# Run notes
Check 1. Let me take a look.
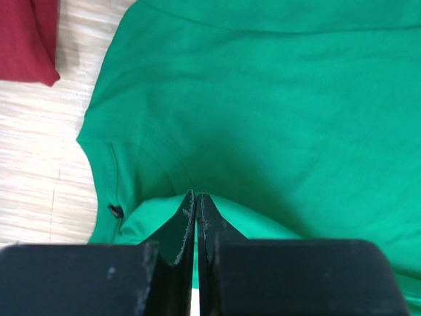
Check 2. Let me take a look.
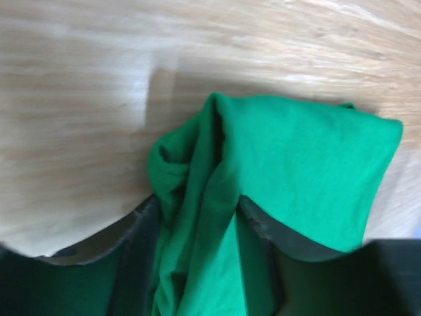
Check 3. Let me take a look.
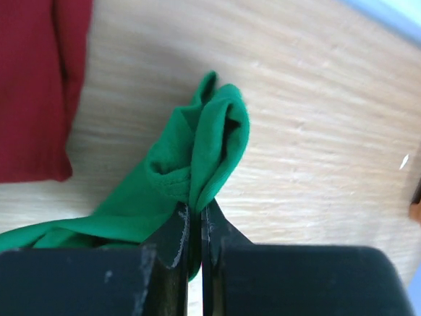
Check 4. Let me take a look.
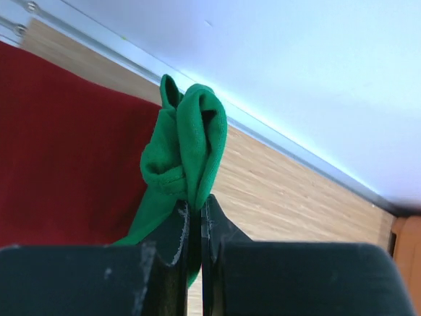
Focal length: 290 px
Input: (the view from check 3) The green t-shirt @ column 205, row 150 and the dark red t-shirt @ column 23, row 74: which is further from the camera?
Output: The dark red t-shirt.
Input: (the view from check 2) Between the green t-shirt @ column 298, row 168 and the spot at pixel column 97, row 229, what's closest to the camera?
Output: The spot at pixel column 97, row 229.
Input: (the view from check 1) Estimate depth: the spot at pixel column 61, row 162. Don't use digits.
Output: Two hundred fifty-six millimetres.
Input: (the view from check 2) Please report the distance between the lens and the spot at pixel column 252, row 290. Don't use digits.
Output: Ninety-eight millimetres.
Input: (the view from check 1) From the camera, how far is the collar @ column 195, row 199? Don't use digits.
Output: One hundred twenty-nine millimetres.
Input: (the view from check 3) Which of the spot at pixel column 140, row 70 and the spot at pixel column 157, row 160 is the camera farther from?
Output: The spot at pixel column 140, row 70.
